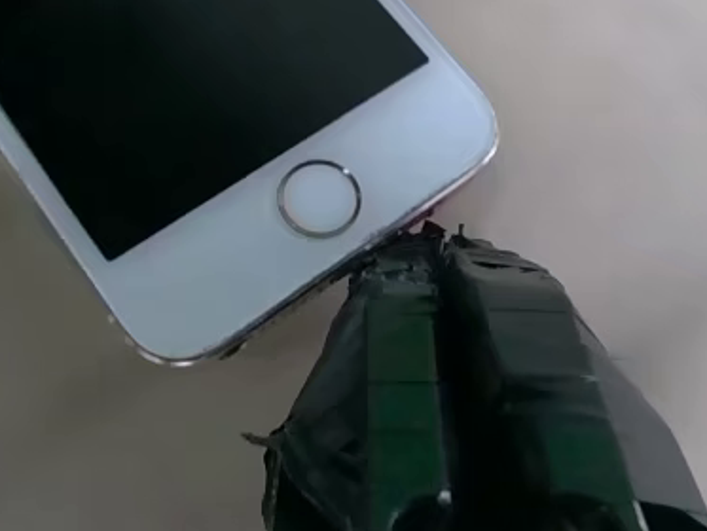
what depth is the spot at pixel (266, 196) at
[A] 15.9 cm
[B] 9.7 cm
B
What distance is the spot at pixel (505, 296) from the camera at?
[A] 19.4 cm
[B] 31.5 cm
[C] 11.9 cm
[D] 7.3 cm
D
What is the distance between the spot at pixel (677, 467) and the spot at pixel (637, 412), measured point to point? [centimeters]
0.5 cm.
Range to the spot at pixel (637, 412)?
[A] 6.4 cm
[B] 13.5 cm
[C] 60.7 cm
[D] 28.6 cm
A
